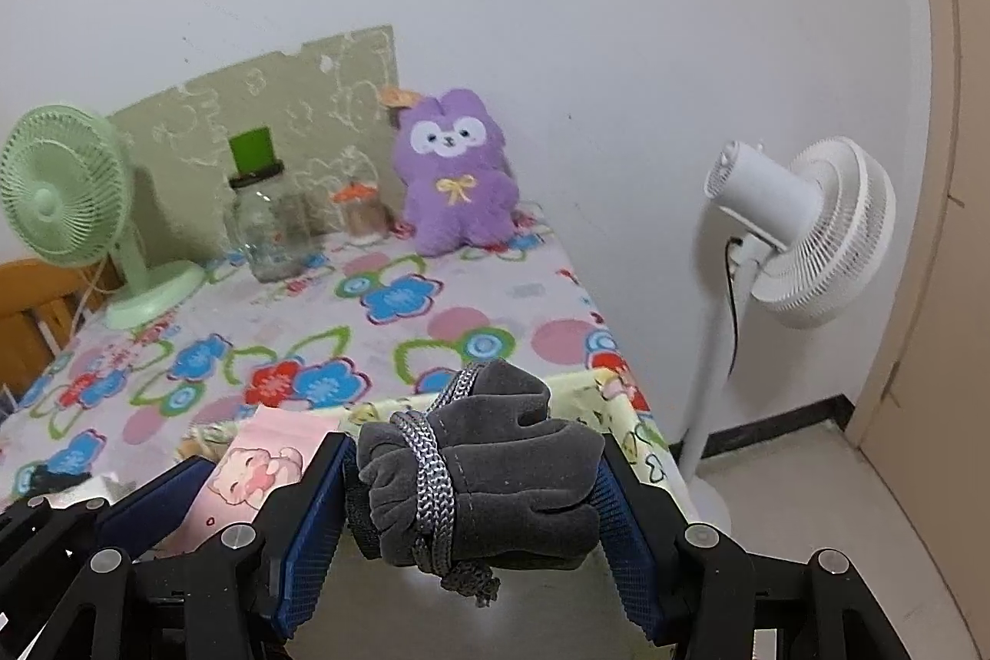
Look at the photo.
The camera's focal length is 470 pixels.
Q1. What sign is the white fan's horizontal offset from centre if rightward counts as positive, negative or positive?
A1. positive

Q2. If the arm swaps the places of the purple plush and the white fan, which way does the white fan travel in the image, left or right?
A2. left

